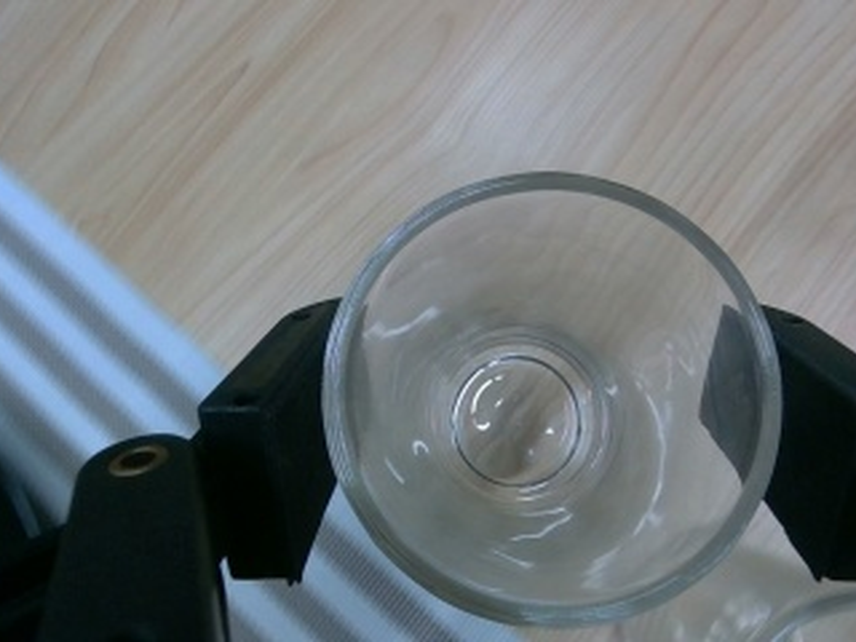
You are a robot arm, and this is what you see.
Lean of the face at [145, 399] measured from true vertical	90 deg
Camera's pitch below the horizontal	74 deg
